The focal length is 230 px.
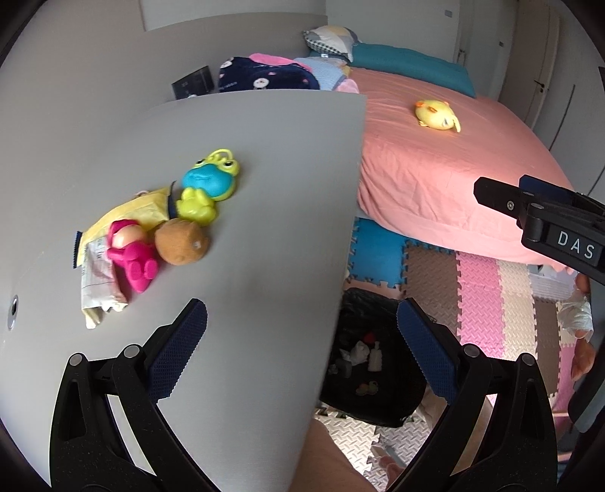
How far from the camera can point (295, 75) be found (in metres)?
0.525

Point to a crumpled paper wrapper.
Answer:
[96,280]

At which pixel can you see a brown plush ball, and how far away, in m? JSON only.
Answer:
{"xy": [182, 242], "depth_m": 0.151}

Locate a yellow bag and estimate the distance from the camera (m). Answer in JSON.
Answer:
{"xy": [129, 212], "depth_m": 0.172}

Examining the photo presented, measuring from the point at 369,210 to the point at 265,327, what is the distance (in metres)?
0.866

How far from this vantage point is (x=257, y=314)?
14.7 centimetres

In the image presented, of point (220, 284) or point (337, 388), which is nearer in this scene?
point (220, 284)

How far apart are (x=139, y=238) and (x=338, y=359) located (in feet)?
2.501

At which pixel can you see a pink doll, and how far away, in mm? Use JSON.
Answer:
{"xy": [131, 252], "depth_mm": 140}

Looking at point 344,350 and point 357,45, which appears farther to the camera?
point 357,45

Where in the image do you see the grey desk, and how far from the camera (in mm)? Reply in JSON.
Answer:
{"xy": [265, 227], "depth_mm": 188}

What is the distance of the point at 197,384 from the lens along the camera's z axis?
11.8 cm

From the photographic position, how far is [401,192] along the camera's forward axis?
82.6 centimetres

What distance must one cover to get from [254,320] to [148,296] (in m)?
0.092

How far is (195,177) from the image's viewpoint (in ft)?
0.618

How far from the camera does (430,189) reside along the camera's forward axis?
0.773 meters

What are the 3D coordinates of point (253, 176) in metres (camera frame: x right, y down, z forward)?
(-0.051, -0.067, 0.227)

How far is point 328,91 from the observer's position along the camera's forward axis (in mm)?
371

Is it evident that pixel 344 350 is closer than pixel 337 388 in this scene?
No

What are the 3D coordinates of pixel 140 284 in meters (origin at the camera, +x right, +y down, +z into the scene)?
(-0.127, 0.032, 0.147)

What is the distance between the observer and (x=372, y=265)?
1010 millimetres

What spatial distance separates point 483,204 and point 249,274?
0.170m

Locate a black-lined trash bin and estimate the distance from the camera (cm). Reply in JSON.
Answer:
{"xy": [373, 363], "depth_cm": 72.6}
